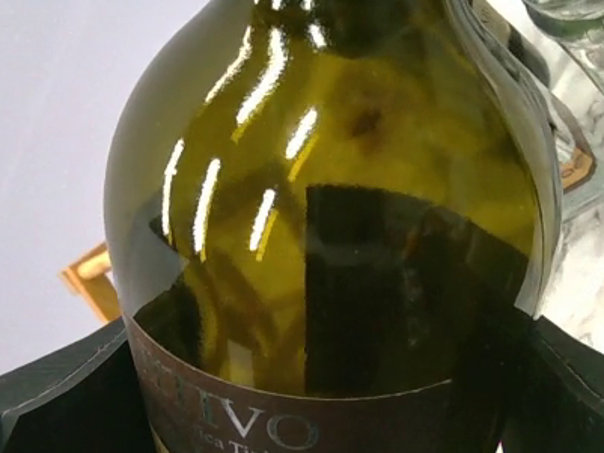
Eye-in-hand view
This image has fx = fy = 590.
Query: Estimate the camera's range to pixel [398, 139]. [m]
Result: about 0.069 m
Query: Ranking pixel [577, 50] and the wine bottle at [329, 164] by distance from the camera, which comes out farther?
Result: pixel [577, 50]
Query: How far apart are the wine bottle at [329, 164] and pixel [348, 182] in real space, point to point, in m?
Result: about 0.003 m
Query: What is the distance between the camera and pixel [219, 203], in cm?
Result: about 7.3 cm
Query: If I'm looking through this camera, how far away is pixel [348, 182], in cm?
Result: about 6.9 cm
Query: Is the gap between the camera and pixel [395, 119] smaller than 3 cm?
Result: nope
